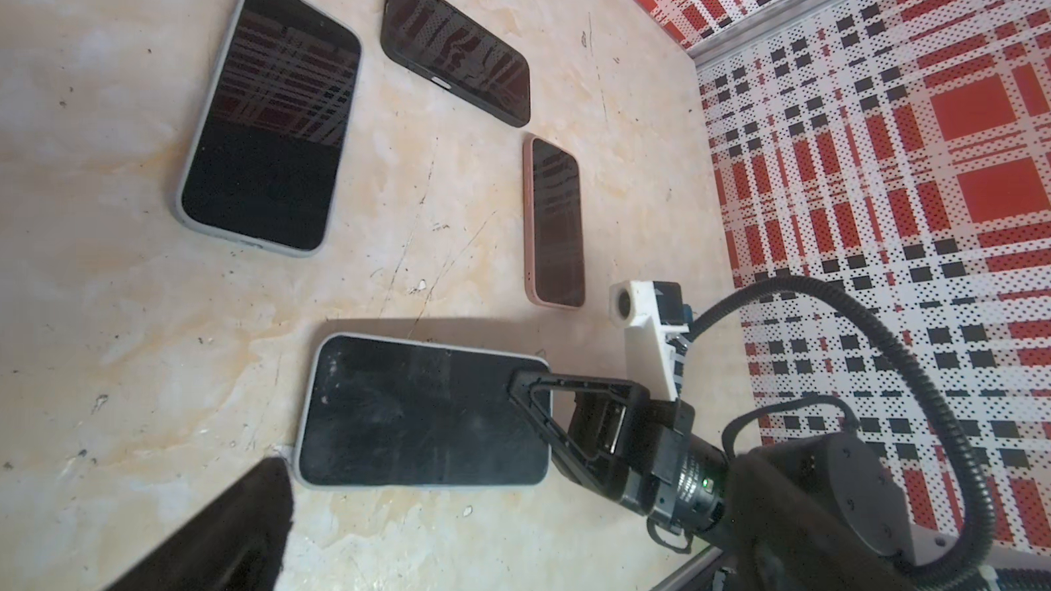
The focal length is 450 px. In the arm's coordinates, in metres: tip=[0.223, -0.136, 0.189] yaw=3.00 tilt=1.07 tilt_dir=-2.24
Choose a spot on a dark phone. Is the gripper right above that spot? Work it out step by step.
Dark phone: pixel (413, 419)
Going straight down, the gripper lands at: (246, 456)
Offset right in the image ~ 0.087 m
Offset up in the image ~ 0.015 m
Image right, in the arm's axes = (cos(yaw), sin(yaw)) = (cos(3.00), sin(3.00)) = (-0.990, 0.141)
Image up, in the arm's axes = (-sin(yaw), cos(yaw)) = (-0.141, -0.990)
Move = offset right * image right + offset up * image up = 0.087 * (-0.990, 0.141) + 0.015 * (-0.141, -0.990) = (-0.088, -0.003) m
Target = tip + move = (0.223, -0.136) + (-0.088, -0.003) = (0.135, -0.139) m
Distance to move = sqrt((-0.088)**2 + (-0.003)**2) = 0.088 m
Lined up (within 0.02 m)? 0.088 >= 0.02, so no
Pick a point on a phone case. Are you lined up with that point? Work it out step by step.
Phone case: pixel (179, 212)
Going straight down, the gripper lands at: (246, 456)
Offset right in the image ~ -0.054 m
Offset up in the image ~ 0.100 m
Image right, in the arm's axes = (cos(yaw), sin(yaw)) = (cos(3.00), sin(3.00)) = (-0.990, 0.141)
Image up, in the arm's axes = (-sin(yaw), cos(yaw)) = (-0.141, -0.990)
Move = offset right * image right + offset up * image up = -0.054 * (-0.990, 0.141) + 0.100 * (-0.141, -0.990) = (0.039, -0.107) m
Target = tip + move = (0.223, -0.136) + (0.039, -0.107) = (0.262, -0.243) m
Distance to move = sqrt(0.039**2 + (-0.107)**2) = 0.114 m
Lined up (within 0.02 m)? 0.114 >= 0.02, so no
